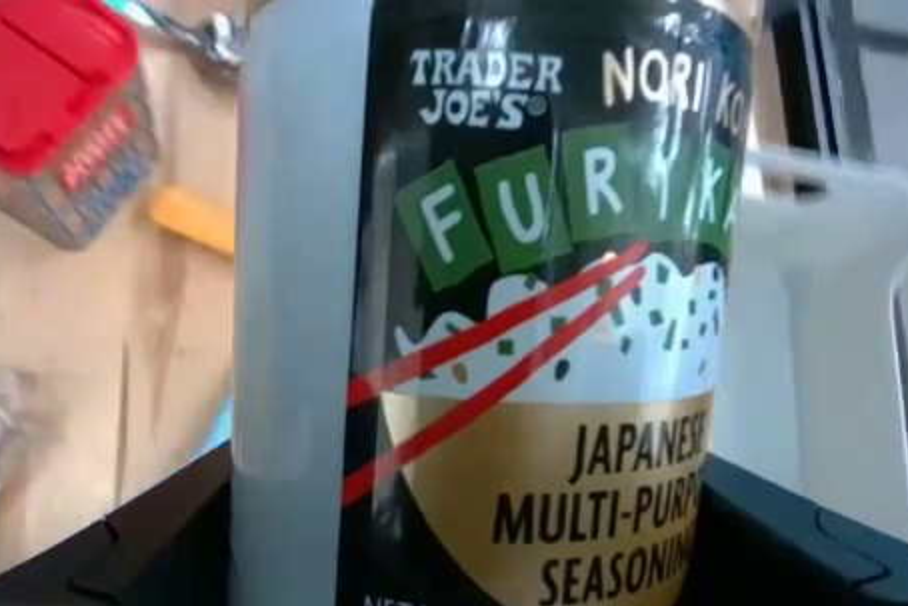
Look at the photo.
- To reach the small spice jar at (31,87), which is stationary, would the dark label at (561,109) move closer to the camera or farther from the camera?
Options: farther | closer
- farther
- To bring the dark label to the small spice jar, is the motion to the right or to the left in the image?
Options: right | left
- left
